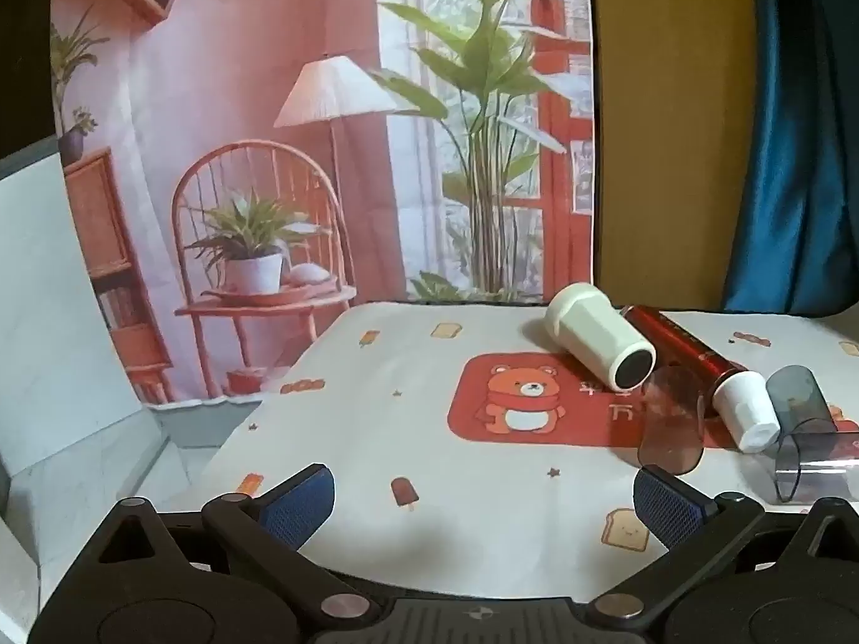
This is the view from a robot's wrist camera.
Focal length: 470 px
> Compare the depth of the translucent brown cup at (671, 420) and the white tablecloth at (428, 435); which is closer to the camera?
The translucent brown cup is in front.
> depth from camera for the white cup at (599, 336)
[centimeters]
I'd estimate 51.9 cm.
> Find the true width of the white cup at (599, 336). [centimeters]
It's about 7.4 cm across.
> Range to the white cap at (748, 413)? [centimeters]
The camera is 40.9 cm from the white cap at (748, 413).
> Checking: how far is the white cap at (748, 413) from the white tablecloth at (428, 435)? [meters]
Somewhere around 0.331 m.
